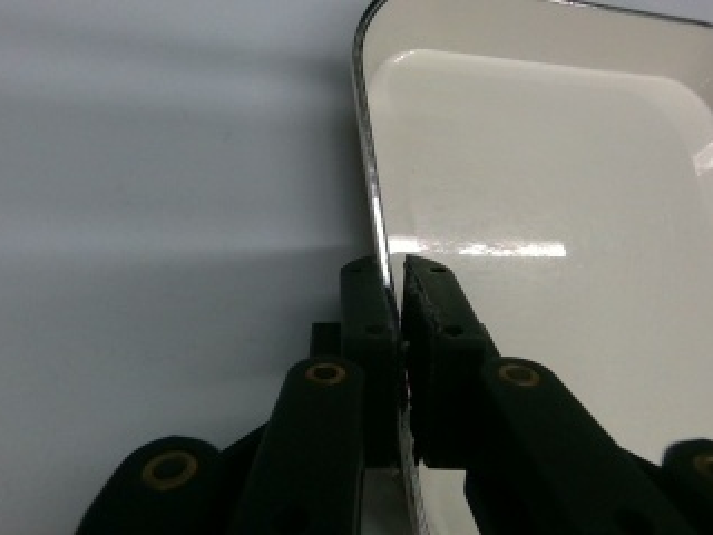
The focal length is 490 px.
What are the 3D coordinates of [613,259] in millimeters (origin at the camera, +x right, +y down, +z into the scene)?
(89, -3, 168)

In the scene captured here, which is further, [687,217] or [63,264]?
[687,217]

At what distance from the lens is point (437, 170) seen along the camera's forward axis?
15.0 centimetres

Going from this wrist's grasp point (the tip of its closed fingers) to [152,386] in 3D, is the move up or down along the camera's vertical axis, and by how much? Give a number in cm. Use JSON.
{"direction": "down", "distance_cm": 2.0}

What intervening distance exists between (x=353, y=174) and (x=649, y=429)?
0.413 ft

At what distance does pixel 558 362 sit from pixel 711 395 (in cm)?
6.4

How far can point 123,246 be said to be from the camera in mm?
114

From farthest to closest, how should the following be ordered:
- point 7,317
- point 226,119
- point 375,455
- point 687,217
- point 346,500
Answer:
point 687,217, point 226,119, point 7,317, point 375,455, point 346,500

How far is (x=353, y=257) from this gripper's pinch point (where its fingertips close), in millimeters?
17

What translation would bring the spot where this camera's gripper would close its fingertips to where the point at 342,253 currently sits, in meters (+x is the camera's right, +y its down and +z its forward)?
(-0.012, -0.011, 0.010)

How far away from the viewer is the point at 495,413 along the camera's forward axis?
6.5cm

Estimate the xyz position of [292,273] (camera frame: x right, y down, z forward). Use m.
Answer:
(-0.017, 0.001, 0.127)

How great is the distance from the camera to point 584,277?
0.535 feet

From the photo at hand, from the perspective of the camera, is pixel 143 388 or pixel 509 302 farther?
pixel 509 302

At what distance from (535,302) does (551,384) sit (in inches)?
3.53

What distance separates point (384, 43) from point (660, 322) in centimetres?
13.4

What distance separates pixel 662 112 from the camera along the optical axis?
0.187m

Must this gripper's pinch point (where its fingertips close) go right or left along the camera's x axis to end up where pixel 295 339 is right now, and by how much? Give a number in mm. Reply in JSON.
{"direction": "left", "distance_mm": 24}

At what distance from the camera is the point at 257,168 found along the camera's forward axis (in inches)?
5.12

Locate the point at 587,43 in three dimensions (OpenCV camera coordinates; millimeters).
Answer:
(81, -79, 169)

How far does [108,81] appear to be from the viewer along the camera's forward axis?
0.402ft

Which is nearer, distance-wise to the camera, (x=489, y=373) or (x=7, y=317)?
(x=489, y=373)

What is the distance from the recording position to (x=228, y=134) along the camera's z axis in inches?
5.09

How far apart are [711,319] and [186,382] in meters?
0.181

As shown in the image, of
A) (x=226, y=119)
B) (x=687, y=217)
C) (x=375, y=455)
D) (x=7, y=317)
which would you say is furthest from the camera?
(x=687, y=217)

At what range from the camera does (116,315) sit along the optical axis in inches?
4.34

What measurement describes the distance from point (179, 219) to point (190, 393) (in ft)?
0.139
